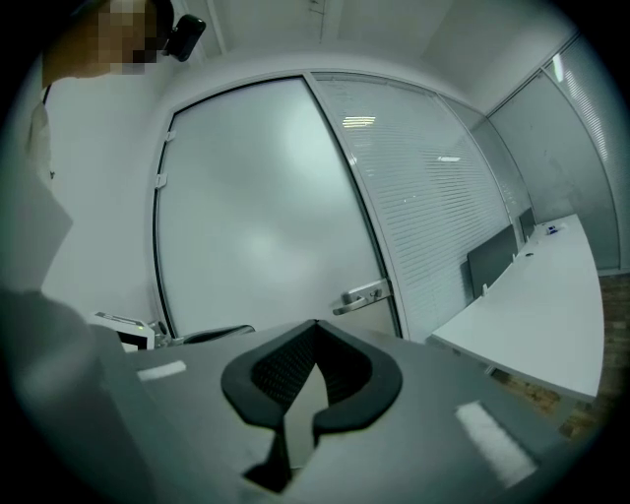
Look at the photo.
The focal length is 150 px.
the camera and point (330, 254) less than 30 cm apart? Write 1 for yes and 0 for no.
0

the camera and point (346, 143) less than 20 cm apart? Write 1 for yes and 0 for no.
0

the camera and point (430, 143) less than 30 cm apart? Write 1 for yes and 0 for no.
0

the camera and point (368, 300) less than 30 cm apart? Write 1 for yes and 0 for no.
0

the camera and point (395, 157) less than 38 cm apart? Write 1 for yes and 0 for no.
0

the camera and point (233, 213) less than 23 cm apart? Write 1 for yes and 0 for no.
0

